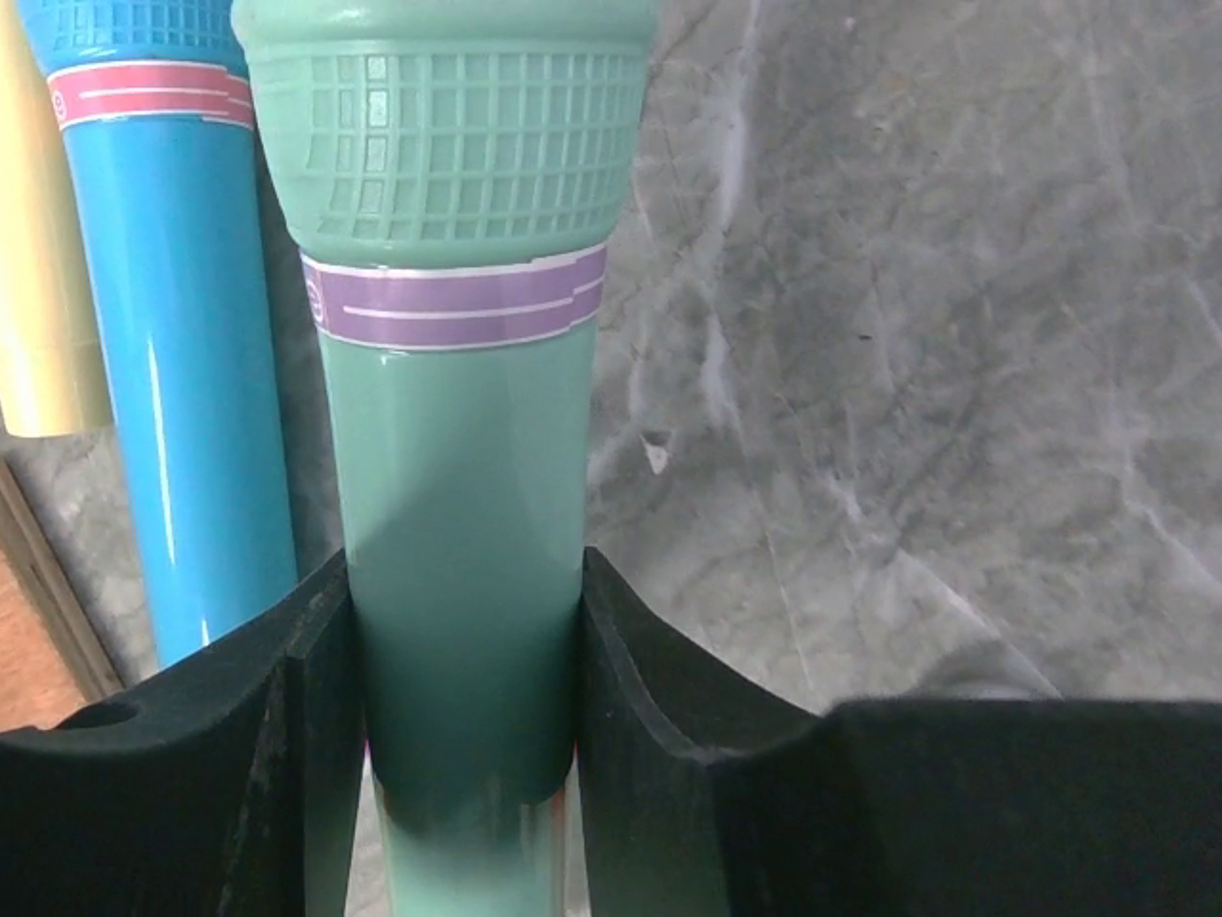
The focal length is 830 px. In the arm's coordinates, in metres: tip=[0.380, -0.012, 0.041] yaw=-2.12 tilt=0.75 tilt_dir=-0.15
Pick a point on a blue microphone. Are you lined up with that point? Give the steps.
Blue microphone: pixel (168, 344)
Where the gripper would land if lowered straight down: (529, 514)
Offset right in the image ≈ -0.062 m
Offset up in the image ≈ 0.037 m
Image right, in the arm's axes = (cos(yaw), sin(yaw)) = (cos(-2.12), sin(-2.12)) = (-0.522, -0.853)
Image up, in the arm's axes = (-sin(yaw), cos(yaw)) = (0.853, -0.522)
Move = offset right × image right + offset up × image up = -0.062 × (-0.522, -0.853) + 0.037 × (0.853, -0.522) = (0.064, 0.034) m
Target = tip + move = (0.380, -0.012) + (0.064, 0.034) = (0.444, 0.022) m
Distance to move = √(0.064² + 0.034²) = 0.072 m
Lined up (within 0.02 m)? 0.072 ≥ 0.02, so no
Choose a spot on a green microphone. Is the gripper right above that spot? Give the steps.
Green microphone: pixel (455, 383)
Where the gripper would land if lowered straight down: (529, 514)
Offset right in the image ≈ 0.017 m, ignoring height (the point only appears left of the landing spot because of the viewpoint)
Offset up in the image ≈ 0.037 m
Image right, in the arm's axes = (cos(yaw), sin(yaw)) = (cos(-2.12), sin(-2.12)) = (-0.522, -0.853)
Image up, in the arm's axes = (-sin(yaw), cos(yaw)) = (0.853, -0.522)
Move = offset right × image right + offset up × image up = 0.017 × (-0.522, -0.853) + 0.037 × (0.853, -0.522) = (0.023, -0.034) m
Target = tip + move = (0.380, -0.012) + (0.023, -0.034) = (0.403, -0.046) m
Distance to move = √(0.023² + (-0.034)²) = 0.041 m
Lined up (within 0.02 m)? 0.041 ≥ 0.02, so no
